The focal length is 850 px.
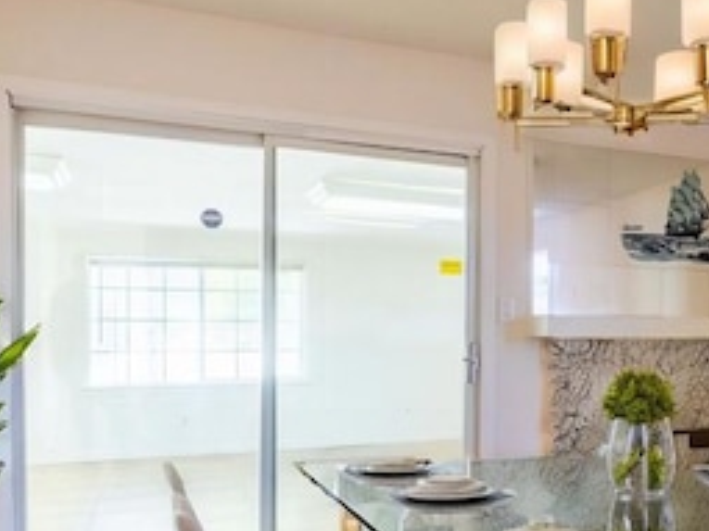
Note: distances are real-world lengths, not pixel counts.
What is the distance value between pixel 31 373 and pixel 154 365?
1.44ft

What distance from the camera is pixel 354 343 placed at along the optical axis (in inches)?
157

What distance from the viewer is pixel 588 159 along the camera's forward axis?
13.8 feet

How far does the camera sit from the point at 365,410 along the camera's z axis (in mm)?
3977

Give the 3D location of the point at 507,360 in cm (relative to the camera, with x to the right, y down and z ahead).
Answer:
(73, 45, 397)

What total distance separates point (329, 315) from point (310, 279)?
19 cm

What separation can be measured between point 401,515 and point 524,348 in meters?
2.09

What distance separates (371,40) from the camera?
3901mm

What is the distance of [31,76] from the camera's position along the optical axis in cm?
357

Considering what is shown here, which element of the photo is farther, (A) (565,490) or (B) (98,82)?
(B) (98,82)

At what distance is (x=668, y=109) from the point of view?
2114 millimetres

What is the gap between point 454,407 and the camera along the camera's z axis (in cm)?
401

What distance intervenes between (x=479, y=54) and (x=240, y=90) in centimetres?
107

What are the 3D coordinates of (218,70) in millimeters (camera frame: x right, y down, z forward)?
(-517, -784, 3770)

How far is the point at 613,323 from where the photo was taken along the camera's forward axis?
3935mm

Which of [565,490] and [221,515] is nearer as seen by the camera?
[565,490]

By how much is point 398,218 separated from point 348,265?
1.11 ft

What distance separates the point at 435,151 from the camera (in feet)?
13.2

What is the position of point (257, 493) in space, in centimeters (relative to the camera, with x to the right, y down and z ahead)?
(-40, 101, 383)

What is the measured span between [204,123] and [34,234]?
79 centimetres

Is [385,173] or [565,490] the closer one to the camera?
[565,490]
